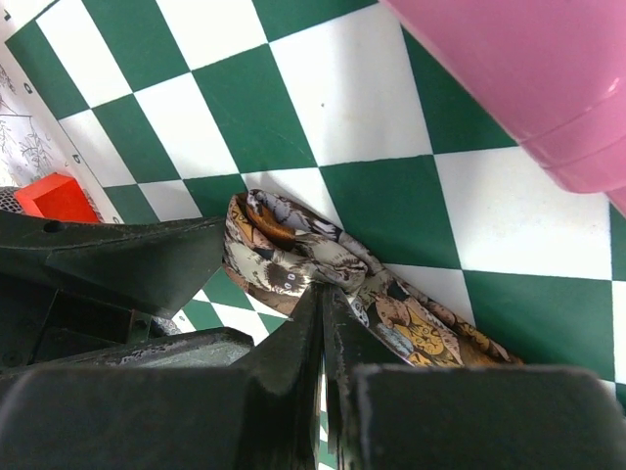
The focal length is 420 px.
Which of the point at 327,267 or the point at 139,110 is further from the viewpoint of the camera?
the point at 139,110

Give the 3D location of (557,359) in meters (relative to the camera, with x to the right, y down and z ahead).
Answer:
(0.073, 0.037, 0.123)

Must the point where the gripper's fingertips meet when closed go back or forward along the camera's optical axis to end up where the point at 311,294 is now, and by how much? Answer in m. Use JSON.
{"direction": "back", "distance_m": 0.019}

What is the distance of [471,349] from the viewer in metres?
0.130

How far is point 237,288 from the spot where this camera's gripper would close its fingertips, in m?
0.073

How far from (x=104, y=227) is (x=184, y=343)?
0.071 metres

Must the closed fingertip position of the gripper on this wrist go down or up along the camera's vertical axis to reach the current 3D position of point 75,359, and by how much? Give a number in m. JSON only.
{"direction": "down", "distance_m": 0.020}

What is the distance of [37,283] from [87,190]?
76 mm

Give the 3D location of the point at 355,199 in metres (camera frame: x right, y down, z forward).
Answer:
(0.013, -0.011, 0.131)

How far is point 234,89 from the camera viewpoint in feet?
0.433

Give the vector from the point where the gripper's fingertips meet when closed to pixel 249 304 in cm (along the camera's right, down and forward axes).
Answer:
(-3.5, 1.4, 6.2)

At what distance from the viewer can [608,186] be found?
0.060 metres

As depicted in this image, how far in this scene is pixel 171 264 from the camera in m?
0.176

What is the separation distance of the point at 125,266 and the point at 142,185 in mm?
45

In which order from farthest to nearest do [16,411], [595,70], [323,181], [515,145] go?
[323,181] > [515,145] > [595,70] > [16,411]

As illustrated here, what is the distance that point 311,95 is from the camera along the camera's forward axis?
11.7cm

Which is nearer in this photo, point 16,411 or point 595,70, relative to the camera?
point 16,411

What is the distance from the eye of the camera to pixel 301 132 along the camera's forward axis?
12.7 cm

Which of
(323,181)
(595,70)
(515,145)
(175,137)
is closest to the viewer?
(595,70)

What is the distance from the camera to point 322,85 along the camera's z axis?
0.371 ft

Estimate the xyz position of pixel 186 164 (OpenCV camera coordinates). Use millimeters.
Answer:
(-50, -28, 171)

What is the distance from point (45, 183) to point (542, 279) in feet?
0.836

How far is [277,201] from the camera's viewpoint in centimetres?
14.5

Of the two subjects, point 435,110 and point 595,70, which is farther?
point 435,110

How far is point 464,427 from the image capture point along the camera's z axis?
0.098 ft

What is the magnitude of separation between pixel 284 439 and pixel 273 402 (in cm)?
1.2

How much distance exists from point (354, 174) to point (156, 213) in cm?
12.3
